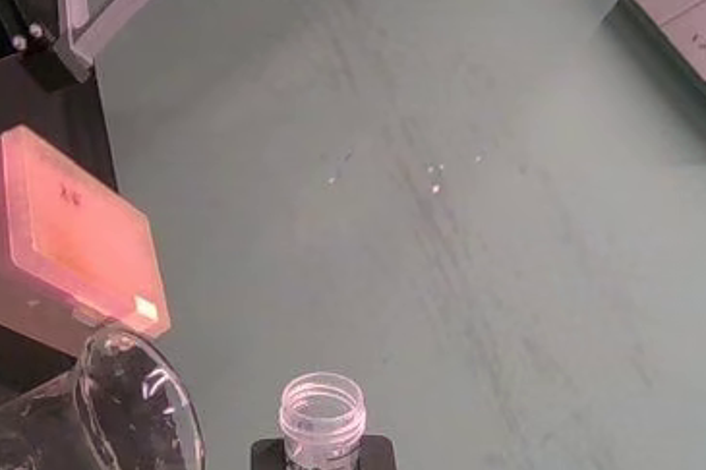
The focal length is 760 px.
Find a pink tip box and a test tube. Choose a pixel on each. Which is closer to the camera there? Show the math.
Pink tip box: at (47, 252), depth: about 35.7 cm
Test tube: at (322, 416), depth: about 15.3 cm
Compare the depths: 15.3 < 35.7
Answer: test tube
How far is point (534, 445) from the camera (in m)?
0.71
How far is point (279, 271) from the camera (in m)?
0.91
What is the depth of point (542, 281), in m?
0.77
